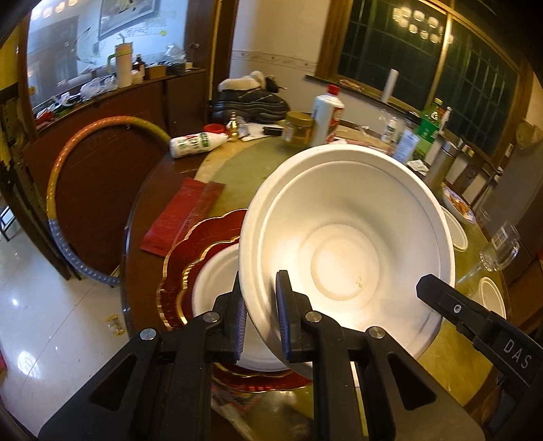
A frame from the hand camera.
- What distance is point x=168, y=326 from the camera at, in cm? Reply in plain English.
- From the viewpoint of this photo, point x=168, y=326 is 15.3 cm away.
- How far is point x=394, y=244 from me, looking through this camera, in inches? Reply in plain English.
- Point x=394, y=244 lies at roughly 5.8 in from the camera.
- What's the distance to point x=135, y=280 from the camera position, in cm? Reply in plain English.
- The range from the camera to point x=135, y=280 is 25.5 cm.
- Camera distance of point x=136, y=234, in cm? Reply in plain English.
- Point x=136, y=234 lies at roughly 30.9 cm from the camera.
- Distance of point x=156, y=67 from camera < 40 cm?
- No
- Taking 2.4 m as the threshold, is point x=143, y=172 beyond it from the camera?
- No
